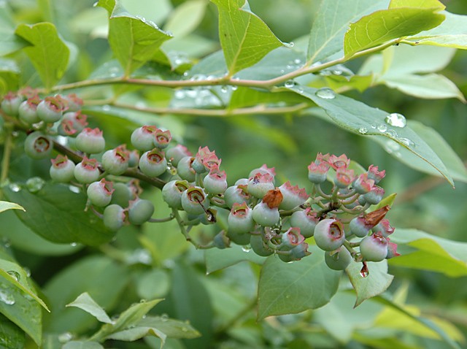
Checking: how far is the spot at pixel (x=52, y=34) from my camera right now in m?
Answer:
0.352 metres
How far into the scene is the spot at pixel (x=311, y=289), counting from the camera in m?
Answer:
0.319 metres
What's the straight distance from the unripe blueberry at (x=329, y=234) over to the spot at pixel (x=125, y=159) in m?
Answer:
0.076 metres
